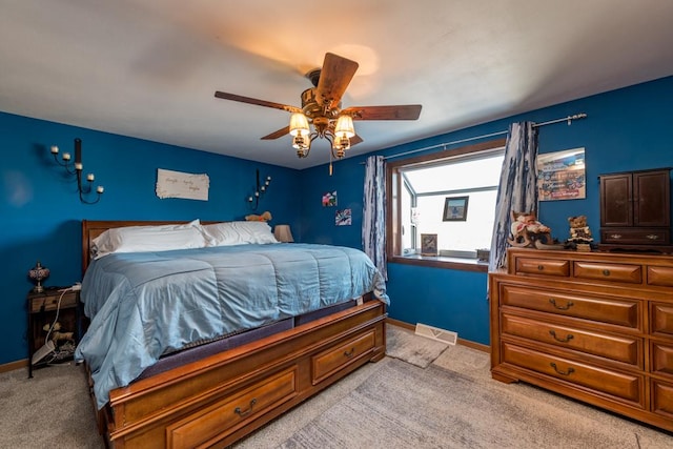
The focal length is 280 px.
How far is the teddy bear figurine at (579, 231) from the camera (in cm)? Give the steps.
Edge pixels: (580, 215), (580, 251)
Physical span ≈ 26.8 cm
Apparent span = 251 - 215 = 36 px
Depth = focal length · physical span / apparent span = 280 · 26.8 / 36 = 208.4 cm
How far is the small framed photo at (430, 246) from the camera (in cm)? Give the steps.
Edge pixels: (429, 233), (429, 256)
Physical span ≈ 28.4 cm
Apparent span = 256 - 233 = 23 px
Depth = focal length · physical span / apparent span = 280 · 28.4 / 23 = 345.7 cm
